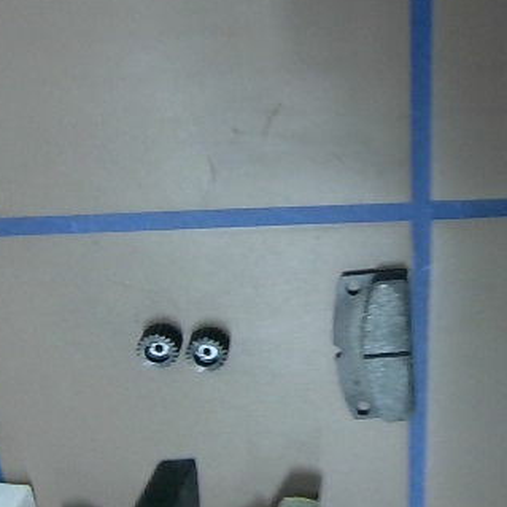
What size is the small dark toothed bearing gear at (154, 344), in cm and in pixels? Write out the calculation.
Real span ≈ 2.3 cm
Edge pixels: (137, 344), (180, 344)
Span in pixels = 180 − 137 = 43 px
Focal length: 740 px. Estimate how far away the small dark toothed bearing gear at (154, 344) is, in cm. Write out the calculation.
Depth = focal length × real span / span in pixels = 740 × 2.3 / 43 = 39.6 cm
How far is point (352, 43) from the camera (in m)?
0.335
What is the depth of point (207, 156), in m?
0.355
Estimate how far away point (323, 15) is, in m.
0.330
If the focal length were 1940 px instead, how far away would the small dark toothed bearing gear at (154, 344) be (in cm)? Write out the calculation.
Depth = focal length × real span / span in pixels = 1940 × 2.3 / 43 = 103.8 cm
